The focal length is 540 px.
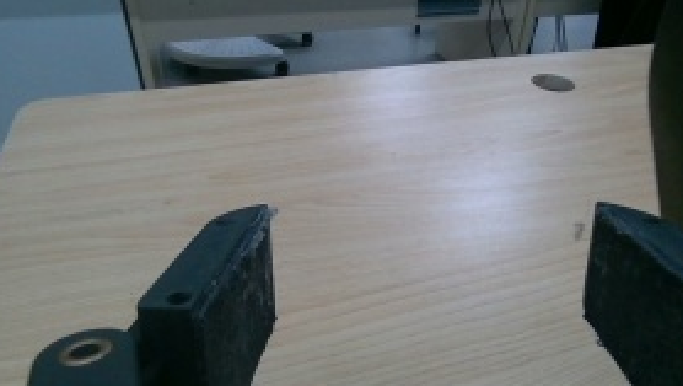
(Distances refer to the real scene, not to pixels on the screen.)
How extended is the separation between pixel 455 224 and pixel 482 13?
1.443 meters

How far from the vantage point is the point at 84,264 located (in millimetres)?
348

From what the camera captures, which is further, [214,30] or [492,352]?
[214,30]

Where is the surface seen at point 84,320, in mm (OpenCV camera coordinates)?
(-145, 73, 308)

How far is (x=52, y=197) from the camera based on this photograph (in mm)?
405

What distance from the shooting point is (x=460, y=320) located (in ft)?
1.013

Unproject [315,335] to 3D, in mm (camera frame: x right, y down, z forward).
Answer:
(-14, 81, 300)

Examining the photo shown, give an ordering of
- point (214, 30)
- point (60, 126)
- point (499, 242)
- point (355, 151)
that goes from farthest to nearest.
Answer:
point (214, 30) > point (60, 126) > point (355, 151) > point (499, 242)

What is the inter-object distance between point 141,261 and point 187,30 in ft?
4.135

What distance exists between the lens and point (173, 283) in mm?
75

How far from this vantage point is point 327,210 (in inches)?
15.62

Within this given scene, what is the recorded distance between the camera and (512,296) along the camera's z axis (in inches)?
12.79

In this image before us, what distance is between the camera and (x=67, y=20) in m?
1.324

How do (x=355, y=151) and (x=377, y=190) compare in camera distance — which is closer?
(x=377, y=190)

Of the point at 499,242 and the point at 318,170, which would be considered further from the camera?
the point at 318,170

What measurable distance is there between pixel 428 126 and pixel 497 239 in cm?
16.8

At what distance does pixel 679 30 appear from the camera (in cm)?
9.9

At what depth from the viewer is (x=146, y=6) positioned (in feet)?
4.611

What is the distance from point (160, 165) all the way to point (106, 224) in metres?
0.078

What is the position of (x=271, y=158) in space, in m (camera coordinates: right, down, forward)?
(-0.058, -0.028, 0.454)

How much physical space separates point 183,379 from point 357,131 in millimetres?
434

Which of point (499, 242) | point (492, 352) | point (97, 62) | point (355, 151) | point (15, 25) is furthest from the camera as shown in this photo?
point (97, 62)

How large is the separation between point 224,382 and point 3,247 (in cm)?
34.8
